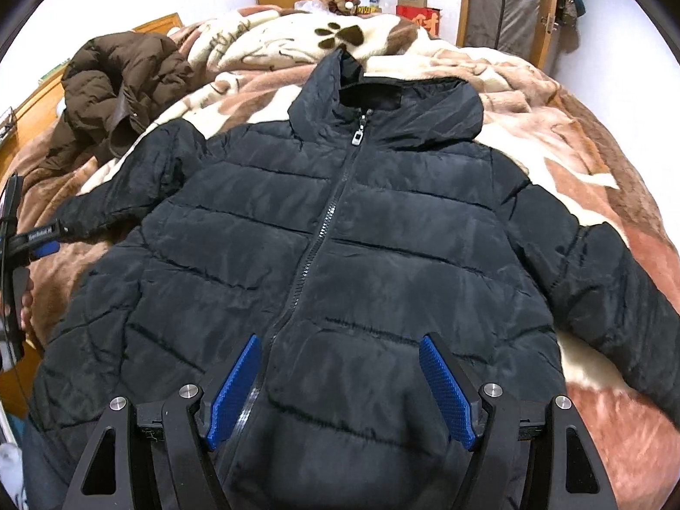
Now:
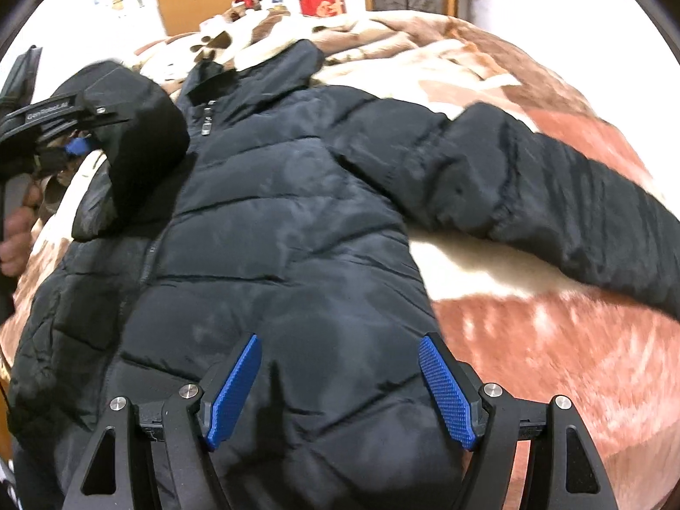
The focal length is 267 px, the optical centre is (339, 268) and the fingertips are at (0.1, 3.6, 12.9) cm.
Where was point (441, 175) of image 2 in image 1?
[585, 294]
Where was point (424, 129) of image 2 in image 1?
[573, 238]
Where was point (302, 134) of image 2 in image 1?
[478, 200]
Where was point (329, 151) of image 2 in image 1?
[506, 234]
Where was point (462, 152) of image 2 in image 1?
[602, 281]
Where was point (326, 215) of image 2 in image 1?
[511, 305]
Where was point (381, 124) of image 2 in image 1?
[546, 223]
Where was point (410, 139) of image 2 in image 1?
[565, 247]
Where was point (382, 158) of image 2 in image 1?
[551, 264]
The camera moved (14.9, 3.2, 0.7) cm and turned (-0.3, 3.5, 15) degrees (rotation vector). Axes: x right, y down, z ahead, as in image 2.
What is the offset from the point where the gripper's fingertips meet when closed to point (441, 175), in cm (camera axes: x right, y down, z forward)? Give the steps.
In image 1: (585, 294)
Lens distortion: too large to triangulate
Estimated depth ≈ 17.8 cm
Right of the camera ≈ 7.5 cm
Down from the camera ≈ -6.9 cm
From the fingertips = (right, down, depth) - fingertips = (7.5, -6.9, 17.8) - (0.1, 3.6, 12.9) = (7.4, -10.5, 4.9) cm
Between the fingers? no
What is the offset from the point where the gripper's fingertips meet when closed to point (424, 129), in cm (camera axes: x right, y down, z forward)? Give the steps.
In image 1: (573, 238)
Lens distortion: too large to triangulate
Estimated depth ≈ 22.0 cm
Right of the camera ≈ 8.2 cm
Down from the camera ≈ -13.3 cm
From the fingertips = (right, down, depth) - fingertips = (8.2, -13.3, 22.0) - (0.1, 3.6, 12.9) = (8.1, -16.9, 9.1) cm
Between the fingers? no
